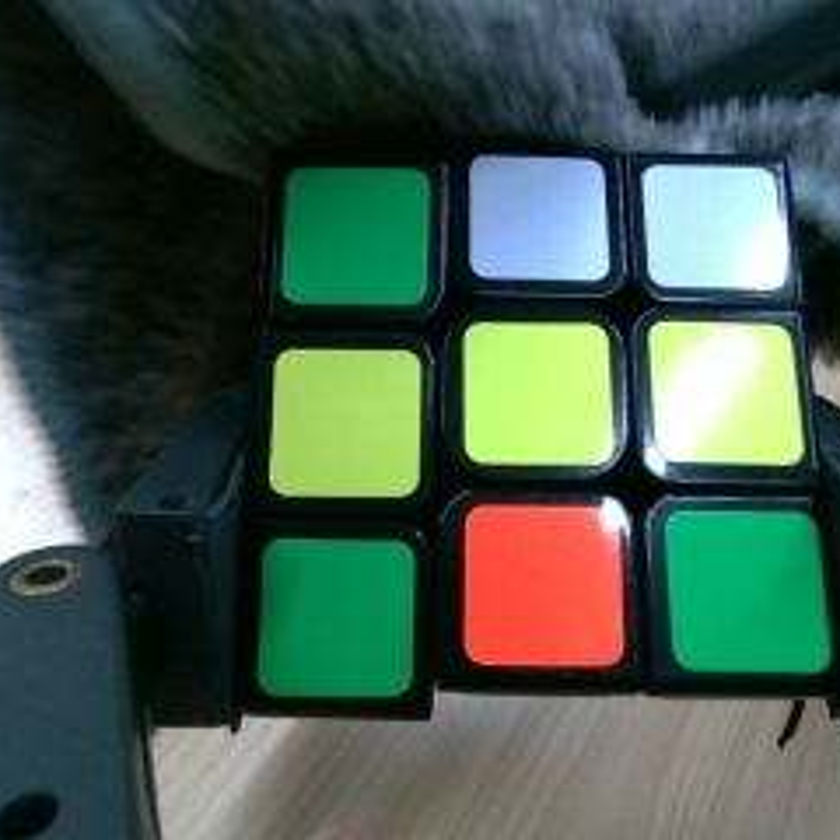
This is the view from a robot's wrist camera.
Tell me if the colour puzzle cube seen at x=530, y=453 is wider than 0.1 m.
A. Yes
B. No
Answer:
B.
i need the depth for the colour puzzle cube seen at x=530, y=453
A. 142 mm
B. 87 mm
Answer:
B.
